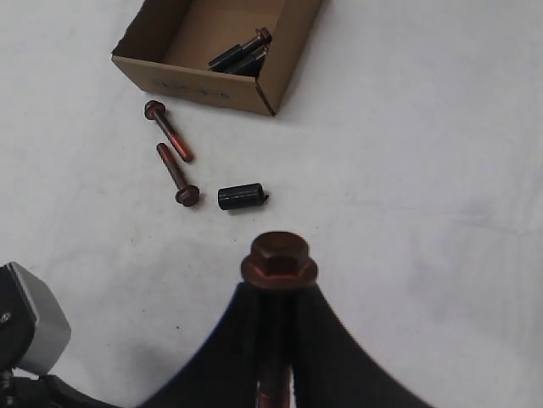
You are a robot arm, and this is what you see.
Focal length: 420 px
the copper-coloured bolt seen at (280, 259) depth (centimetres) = 9.7
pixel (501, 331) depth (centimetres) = 25.8
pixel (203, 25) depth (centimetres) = 42.3
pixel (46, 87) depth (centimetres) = 46.2
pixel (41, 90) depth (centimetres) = 46.2
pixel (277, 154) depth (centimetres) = 34.9
